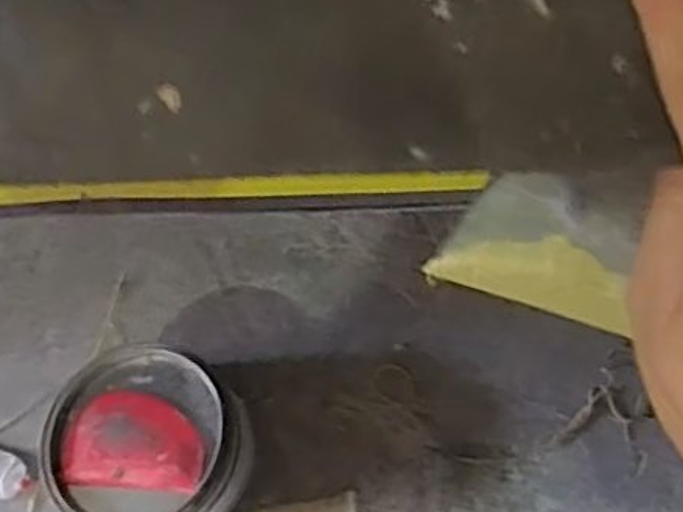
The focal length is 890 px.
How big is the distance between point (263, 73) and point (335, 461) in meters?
0.654

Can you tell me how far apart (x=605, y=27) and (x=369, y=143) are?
2.26 inches

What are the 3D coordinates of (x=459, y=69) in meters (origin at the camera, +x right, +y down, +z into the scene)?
(0.026, -0.041, 0.191)

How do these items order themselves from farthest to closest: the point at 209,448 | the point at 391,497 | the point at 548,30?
the point at 391,497, the point at 209,448, the point at 548,30

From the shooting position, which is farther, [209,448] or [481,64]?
[209,448]

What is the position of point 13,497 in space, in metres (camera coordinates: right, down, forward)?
(-0.283, 0.207, 0.806)

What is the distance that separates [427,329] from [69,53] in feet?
2.132

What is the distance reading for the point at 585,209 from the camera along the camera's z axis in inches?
9.50

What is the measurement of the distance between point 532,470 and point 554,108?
641mm

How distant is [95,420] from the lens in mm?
746

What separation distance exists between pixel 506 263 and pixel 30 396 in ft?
2.238

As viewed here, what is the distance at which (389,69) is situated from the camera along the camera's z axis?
0.631 ft

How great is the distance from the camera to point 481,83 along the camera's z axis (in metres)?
0.192

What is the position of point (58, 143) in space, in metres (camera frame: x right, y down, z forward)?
(-0.062, -0.025, 0.198)

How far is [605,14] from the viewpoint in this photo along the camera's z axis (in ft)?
0.614

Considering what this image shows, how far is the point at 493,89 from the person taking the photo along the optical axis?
19.2 centimetres

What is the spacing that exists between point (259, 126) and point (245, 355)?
0.658 meters

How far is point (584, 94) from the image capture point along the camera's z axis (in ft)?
0.627

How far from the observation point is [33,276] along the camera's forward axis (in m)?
0.904

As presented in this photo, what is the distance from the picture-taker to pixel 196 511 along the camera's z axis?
28.42 inches

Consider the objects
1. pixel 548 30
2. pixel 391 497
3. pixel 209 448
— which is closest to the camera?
pixel 548 30

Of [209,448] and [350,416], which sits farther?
[350,416]

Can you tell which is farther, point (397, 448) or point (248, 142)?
point (397, 448)
